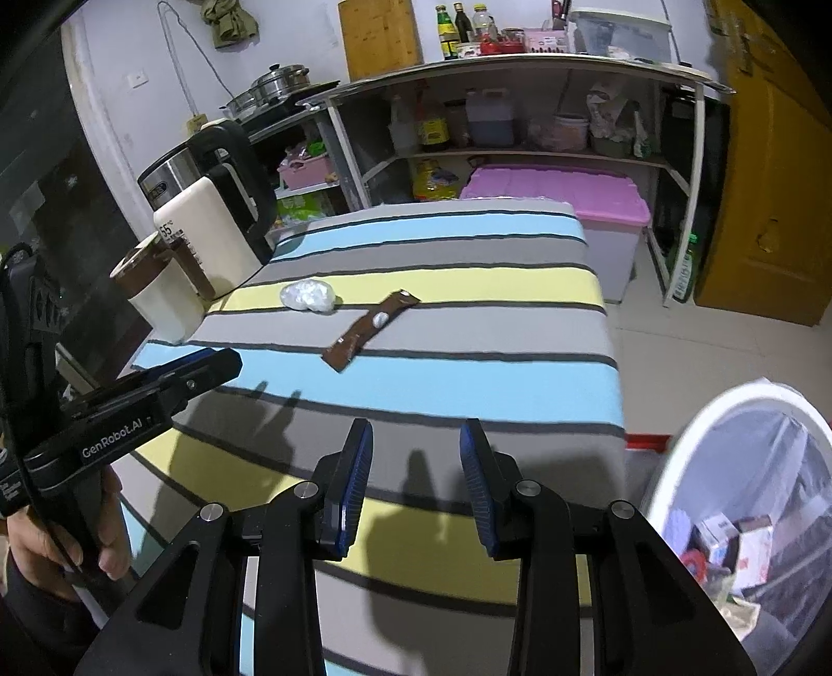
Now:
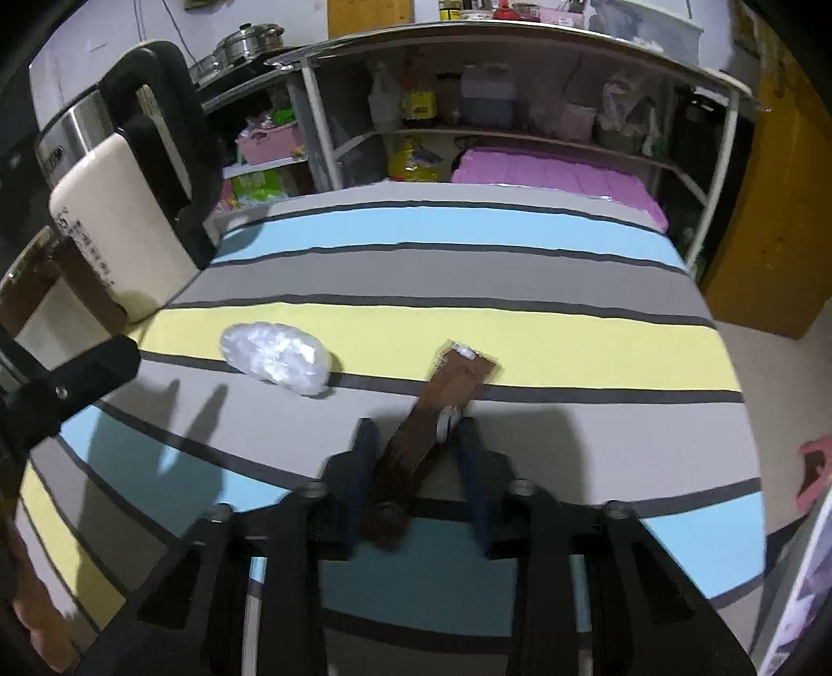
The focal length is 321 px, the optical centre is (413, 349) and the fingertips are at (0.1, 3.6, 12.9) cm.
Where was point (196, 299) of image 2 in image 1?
[261, 281]
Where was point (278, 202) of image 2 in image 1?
[315, 220]
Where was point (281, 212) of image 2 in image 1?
[316, 227]
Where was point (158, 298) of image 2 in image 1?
[234, 281]
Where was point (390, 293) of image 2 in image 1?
[372, 267]
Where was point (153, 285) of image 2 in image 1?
[231, 273]
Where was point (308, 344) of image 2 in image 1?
[324, 285]
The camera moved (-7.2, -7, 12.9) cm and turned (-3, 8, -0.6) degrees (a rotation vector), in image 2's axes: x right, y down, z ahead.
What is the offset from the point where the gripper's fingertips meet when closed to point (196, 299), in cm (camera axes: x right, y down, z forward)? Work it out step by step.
In image 1: (261, 281)
Lens distortion: too large to triangulate
Depth ≈ 21.3 cm
Right of the camera ≈ -17.5 cm
Down from the camera ≈ -4.0 cm
From the fingertips = (right, down, depth) - fingertips = (-17.5, -4.0, 21.3) - (0.1, 3.6, 12.9) = (-17.6, -7.6, 8.4) cm
Would the fingertips close on that exact spot? no
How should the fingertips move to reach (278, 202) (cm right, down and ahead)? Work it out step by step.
In image 1: (315, 220)
Lens distortion: too large to triangulate
Depth ≈ 27.1 cm
Right of the camera ≈ -13.3 cm
Down from the camera ≈ -14.5 cm
From the fingertips = (right, down, depth) - fingertips = (-13.3, -14.5, 27.1) - (0.1, 3.6, 12.9) = (-13.4, -18.1, 14.2) cm
Would the fingertips close on that exact spot? no
